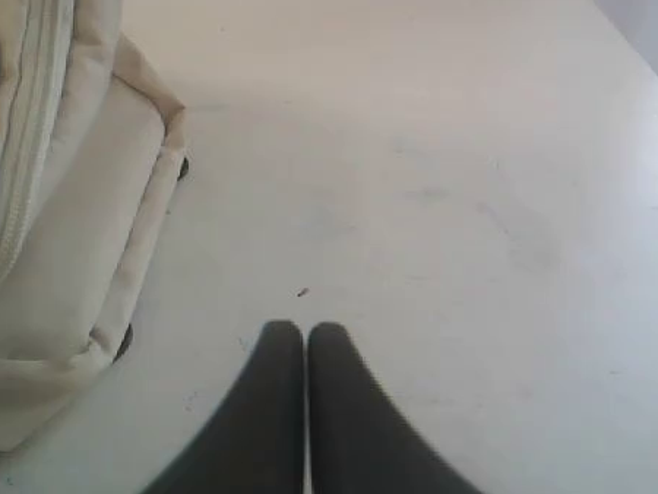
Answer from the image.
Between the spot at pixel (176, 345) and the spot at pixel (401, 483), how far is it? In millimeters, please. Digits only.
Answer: 267
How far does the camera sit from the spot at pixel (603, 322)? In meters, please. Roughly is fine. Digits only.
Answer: 0.35
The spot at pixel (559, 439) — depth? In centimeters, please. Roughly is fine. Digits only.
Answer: 30
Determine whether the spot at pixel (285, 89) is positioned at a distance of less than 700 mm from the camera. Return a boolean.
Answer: True
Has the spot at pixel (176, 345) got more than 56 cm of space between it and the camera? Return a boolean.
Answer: False
